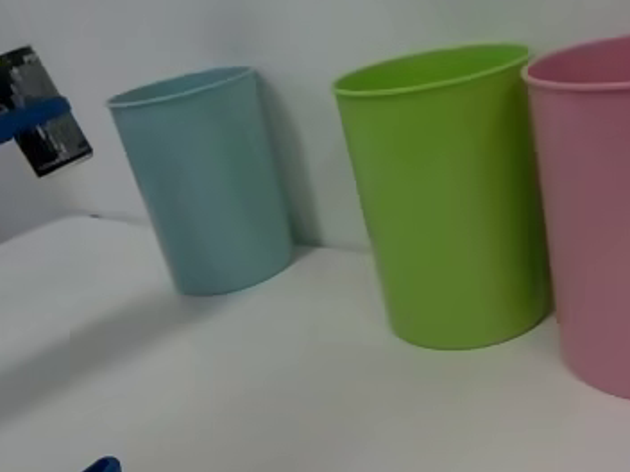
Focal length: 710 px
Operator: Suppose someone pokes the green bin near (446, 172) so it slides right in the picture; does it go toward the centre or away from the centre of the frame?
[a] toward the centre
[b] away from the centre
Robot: b
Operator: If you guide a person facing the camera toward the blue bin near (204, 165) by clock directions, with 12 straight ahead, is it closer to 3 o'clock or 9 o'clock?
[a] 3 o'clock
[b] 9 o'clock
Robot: a
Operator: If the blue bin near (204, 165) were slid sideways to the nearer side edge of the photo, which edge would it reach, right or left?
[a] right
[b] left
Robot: b
